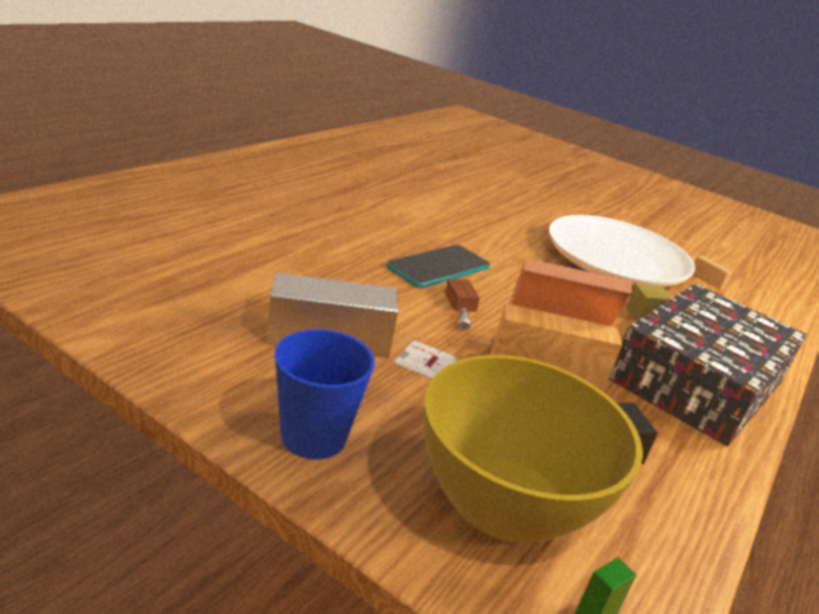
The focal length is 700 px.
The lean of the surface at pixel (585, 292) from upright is 24 deg.
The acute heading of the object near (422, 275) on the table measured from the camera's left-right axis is 42 deg.
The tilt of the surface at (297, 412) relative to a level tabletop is 82 deg.
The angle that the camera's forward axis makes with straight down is 61 deg.
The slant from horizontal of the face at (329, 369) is 82 deg.
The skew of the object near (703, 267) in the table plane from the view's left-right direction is 57 deg.
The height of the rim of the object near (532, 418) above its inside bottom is 8.5 centimetres.
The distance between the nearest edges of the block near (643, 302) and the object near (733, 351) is 1.4 centimetres.
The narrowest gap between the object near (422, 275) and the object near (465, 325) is 7.1 centimetres.
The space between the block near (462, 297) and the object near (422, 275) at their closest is 1.9 centimetres.
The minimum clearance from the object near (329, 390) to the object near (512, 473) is 4.7 centimetres.
